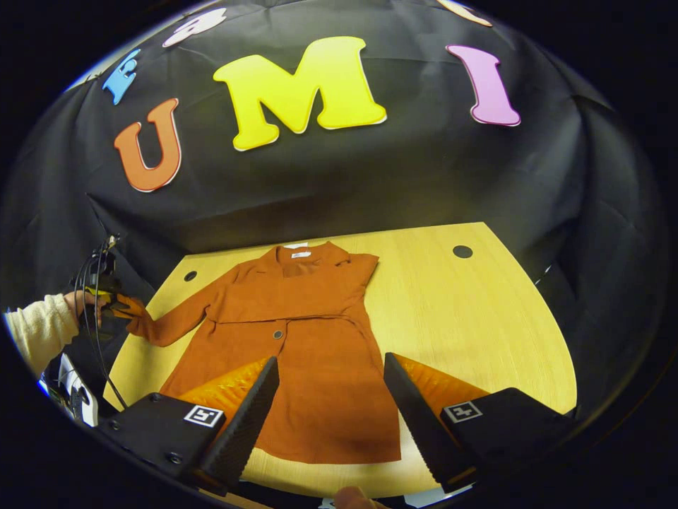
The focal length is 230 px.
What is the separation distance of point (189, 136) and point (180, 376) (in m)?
0.643

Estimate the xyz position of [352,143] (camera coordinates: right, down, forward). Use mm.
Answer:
(34, -289, 464)

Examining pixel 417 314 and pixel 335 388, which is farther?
pixel 417 314

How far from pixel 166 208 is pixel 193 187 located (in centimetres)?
14.2

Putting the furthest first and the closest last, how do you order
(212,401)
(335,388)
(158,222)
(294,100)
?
1. (158,222)
2. (294,100)
3. (335,388)
4. (212,401)

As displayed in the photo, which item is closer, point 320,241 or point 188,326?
point 188,326

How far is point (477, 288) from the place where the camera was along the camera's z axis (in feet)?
1.423

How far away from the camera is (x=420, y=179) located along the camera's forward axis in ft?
1.742

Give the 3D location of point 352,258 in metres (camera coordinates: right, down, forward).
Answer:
(0.036, 0.011, 0.591)

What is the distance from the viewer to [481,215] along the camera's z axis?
1.964ft

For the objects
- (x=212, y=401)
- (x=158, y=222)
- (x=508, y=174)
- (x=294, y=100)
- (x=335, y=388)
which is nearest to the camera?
(x=212, y=401)

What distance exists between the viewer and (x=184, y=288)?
61.4 cm

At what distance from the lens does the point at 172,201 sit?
0.526 meters

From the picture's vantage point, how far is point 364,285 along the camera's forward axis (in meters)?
0.494

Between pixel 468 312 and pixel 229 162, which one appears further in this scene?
pixel 229 162

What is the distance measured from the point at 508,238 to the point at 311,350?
0.722m

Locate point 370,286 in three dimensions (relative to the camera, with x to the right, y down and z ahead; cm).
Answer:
(7.2, 8.2, 50.7)

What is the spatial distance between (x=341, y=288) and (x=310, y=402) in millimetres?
279

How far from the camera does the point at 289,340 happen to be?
0.393 metres

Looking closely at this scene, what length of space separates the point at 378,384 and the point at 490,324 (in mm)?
249

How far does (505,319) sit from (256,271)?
24.67 inches

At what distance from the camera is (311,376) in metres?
0.320

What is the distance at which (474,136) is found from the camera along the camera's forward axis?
412 millimetres
